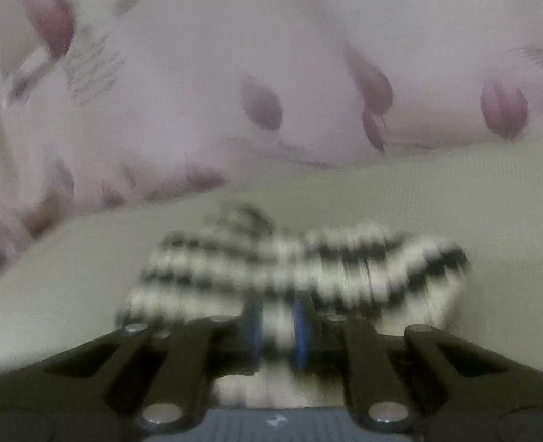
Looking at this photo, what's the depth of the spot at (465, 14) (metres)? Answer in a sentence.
The spot at (465, 14) appears at a camera distance of 0.311 m.

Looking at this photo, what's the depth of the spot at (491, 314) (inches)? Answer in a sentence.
The z-distance from the camera to the spot at (491, 314) is 8.3 in.

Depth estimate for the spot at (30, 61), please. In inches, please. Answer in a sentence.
From the viewpoint of this photo, the spot at (30, 61) is 23.1 in away.

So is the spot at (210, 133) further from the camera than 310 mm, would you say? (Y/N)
Y

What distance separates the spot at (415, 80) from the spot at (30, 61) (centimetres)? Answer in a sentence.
Taking depth into account, the spot at (415, 80) and the spot at (30, 61) are 67.3 cm apart.

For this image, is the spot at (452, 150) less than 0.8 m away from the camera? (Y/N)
Y

